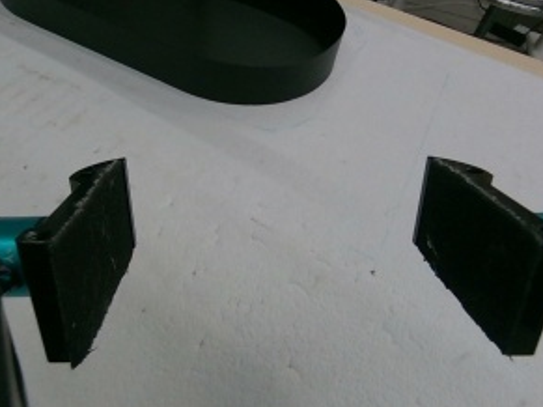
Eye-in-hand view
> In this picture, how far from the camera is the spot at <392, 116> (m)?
Along the camera's viewing axis, the spot at <392, 116> is 0.295 m out.
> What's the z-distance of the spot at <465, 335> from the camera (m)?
The spot at <465, 335> has a depth from the camera of 0.196 m.
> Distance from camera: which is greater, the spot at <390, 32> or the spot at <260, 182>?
Between the spot at <390, 32> and the spot at <260, 182>, the one lying at greater depth is the spot at <390, 32>.
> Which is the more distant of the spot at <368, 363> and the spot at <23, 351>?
Between the spot at <368, 363> and the spot at <23, 351>, the more distant from the lens is the spot at <368, 363>.
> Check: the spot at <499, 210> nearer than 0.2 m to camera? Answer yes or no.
Yes.
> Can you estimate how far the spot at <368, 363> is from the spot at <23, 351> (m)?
Going straight from the spot at <23, 351> to the spot at <368, 363> covers 0.144 m.
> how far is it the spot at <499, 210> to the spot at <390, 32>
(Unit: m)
Measured point to point, the spot at <499, 210> and the spot at <390, 32> are 0.330 m apart.
